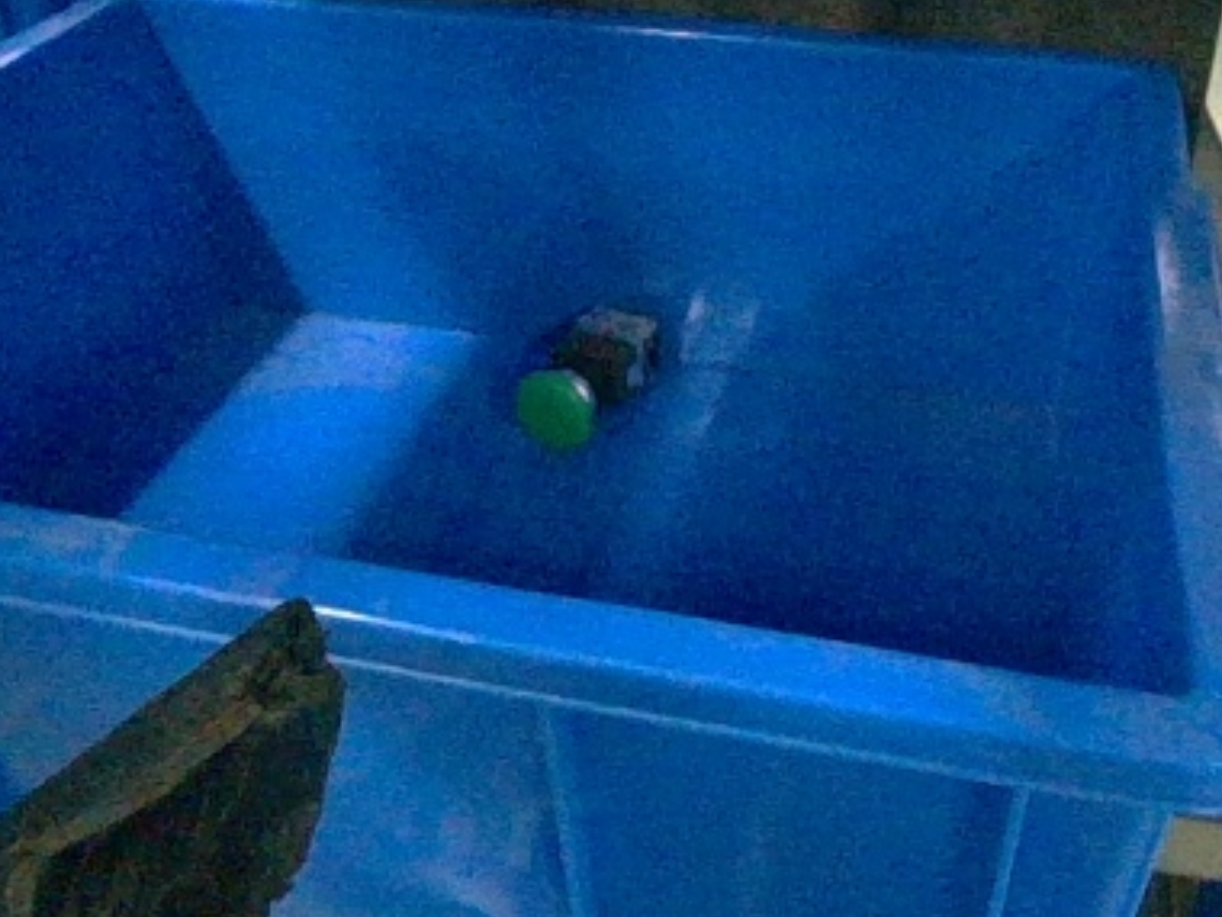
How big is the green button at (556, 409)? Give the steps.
Physical span: about 3.6 cm
Opposite edges: (556, 368), (556, 452)
Span in the image = 452 - 368 = 84 px
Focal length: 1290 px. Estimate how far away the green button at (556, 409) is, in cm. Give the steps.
Depth = focal length * physical span / span in the image = 1290 * 3.6 / 84 = 55.3 cm
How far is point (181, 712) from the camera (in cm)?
8.2
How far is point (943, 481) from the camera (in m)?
0.55
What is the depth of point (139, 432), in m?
0.57
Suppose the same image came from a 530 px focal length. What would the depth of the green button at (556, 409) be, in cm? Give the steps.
Depth = focal length * physical span / span in the image = 530 * 3.6 / 84 = 22.7 cm
